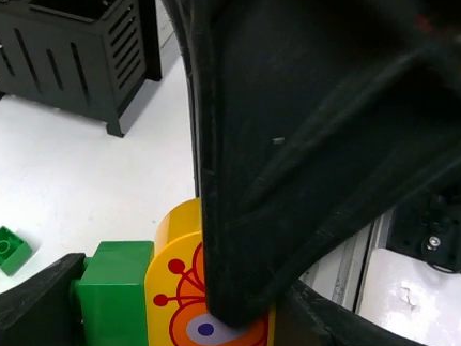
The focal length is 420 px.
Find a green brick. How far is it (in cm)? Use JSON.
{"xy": [110, 286], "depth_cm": 12.1}
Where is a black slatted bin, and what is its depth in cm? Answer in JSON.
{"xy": [60, 36], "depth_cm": 38.0}
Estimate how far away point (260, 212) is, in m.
0.09
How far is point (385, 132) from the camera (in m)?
0.08
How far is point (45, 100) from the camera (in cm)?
46.5
